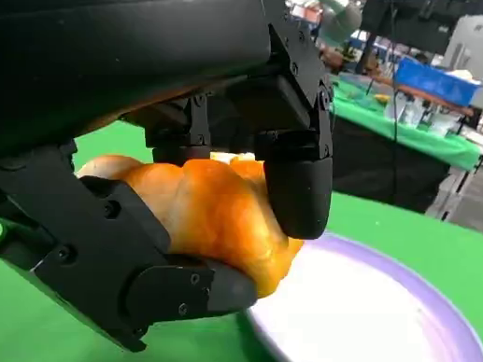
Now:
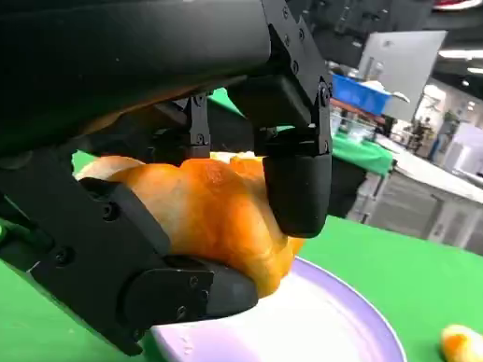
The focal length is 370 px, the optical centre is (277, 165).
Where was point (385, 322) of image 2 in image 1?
[466, 324]
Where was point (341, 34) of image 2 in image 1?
[426, 20]
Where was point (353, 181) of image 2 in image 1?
[434, 176]
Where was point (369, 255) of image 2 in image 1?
[450, 254]
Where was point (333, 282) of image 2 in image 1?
[412, 278]
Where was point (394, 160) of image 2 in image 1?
[482, 155]
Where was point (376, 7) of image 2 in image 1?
out of view
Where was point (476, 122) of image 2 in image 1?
out of view
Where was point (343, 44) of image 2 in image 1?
[428, 30]
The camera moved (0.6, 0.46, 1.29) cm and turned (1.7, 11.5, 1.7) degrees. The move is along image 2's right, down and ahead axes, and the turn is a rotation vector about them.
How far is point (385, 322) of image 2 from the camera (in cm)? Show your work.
In image 1: (466, 324)
Lens distortion: small
Without the rotation = (466, 324) rotated by (-1.7, -11.5, -1.7) degrees = (386, 320)
Parallax in y = 320 - 322 = -2 px, too small to triangulate
Estimated depth ≈ 30.3 cm
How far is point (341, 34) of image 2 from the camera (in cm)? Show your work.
In image 1: (426, 20)
Lens distortion: small
Without the rotation = (426, 20) rotated by (-1.7, -11.5, -1.7) degrees = (340, 37)
Parallax in y = 37 - 34 = 3 px, too small to triangulate
Estimated depth ≈ 244.4 cm
